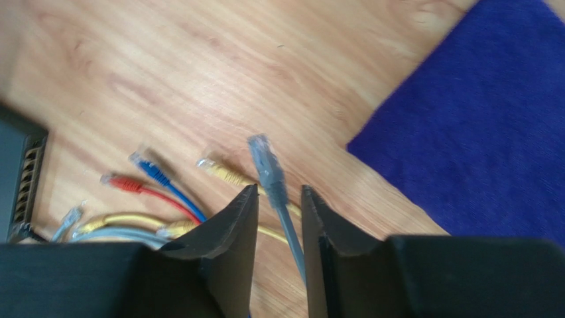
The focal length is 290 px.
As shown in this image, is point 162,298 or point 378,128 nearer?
point 162,298

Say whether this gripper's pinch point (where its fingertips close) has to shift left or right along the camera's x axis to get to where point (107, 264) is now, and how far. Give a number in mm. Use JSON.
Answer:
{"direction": "left", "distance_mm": 19}

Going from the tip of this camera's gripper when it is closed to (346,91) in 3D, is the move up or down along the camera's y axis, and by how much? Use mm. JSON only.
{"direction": "up", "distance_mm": 70}

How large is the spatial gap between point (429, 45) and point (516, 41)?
0.054 metres

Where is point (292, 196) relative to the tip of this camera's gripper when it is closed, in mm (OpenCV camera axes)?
(13, 19, 118)

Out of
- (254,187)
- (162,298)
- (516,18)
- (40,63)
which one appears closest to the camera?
(162,298)

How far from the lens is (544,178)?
0.214 m

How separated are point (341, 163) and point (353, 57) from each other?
0.087m

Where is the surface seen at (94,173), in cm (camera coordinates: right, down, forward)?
(-19.8, 1.8, 30.3)

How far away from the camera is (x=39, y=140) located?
0.291m

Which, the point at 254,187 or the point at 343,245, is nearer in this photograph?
the point at 343,245

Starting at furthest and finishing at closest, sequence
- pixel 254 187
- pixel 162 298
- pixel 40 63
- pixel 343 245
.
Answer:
pixel 40 63, pixel 254 187, pixel 343 245, pixel 162 298

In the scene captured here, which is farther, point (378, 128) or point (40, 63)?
point (40, 63)

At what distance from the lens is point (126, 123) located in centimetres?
27.7

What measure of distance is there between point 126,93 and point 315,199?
231 millimetres

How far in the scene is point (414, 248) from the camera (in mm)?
34

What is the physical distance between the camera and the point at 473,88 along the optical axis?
0.206 m

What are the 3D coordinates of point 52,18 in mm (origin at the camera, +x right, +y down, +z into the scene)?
(-206, -126, 258)

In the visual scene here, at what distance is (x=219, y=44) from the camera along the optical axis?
23.8 centimetres

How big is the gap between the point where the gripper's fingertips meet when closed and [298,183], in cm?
11.5

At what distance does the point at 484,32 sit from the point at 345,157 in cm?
13.2

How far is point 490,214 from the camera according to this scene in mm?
228

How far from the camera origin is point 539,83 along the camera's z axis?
197 mm

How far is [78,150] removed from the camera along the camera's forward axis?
0.298m

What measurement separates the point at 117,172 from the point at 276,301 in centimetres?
21.8

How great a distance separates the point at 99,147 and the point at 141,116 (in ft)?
0.209

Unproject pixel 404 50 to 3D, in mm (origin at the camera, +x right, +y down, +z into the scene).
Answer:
(94, -80, 214)
